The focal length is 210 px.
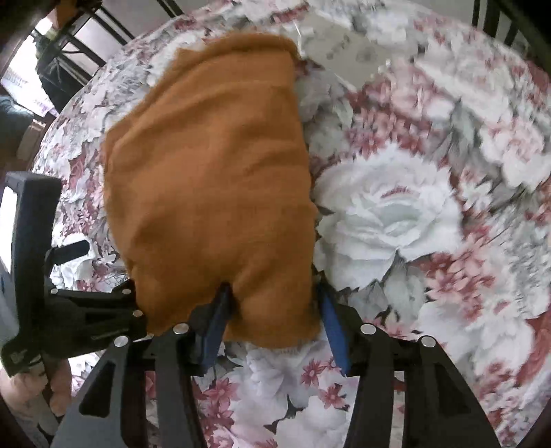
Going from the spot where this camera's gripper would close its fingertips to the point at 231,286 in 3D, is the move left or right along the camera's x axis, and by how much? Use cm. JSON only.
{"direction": "left", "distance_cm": 2.5}

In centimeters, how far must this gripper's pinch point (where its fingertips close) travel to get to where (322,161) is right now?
8.9

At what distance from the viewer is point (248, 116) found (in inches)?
4.16

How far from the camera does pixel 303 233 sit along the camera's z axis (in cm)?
10.7

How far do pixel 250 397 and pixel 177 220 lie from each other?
0.388 ft

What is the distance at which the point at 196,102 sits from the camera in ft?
0.364

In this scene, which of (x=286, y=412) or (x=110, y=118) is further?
(x=110, y=118)

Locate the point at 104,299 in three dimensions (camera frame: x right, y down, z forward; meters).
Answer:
(-0.118, 0.045, 0.106)

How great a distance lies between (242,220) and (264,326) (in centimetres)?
5.6

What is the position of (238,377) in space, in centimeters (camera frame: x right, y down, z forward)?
(-2.5, 9.3, 11.6)

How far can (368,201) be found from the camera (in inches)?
4.67

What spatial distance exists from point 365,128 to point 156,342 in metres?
0.163

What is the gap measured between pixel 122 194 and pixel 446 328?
21.8 centimetres

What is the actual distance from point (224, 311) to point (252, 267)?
26 mm

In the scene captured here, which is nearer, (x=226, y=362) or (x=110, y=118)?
(x=226, y=362)

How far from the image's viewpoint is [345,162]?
120 millimetres

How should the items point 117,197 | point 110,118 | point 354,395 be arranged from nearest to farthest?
point 354,395, point 117,197, point 110,118

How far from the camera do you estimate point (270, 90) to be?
10.9cm

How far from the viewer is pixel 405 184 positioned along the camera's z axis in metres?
0.110

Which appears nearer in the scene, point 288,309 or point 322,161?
point 288,309

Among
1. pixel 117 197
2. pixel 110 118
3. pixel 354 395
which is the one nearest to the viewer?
pixel 354 395

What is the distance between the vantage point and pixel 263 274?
10.3 cm

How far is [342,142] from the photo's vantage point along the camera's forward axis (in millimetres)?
125

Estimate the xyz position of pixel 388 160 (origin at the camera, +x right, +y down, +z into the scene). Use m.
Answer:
(0.069, -0.046, 0.113)

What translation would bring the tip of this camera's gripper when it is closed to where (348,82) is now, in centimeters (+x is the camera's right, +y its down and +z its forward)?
(5.7, -15.8, 0.1)

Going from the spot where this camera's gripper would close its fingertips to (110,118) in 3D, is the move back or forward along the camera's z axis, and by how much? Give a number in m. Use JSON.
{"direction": "forward", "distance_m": 0.063}

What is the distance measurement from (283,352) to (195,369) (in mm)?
66
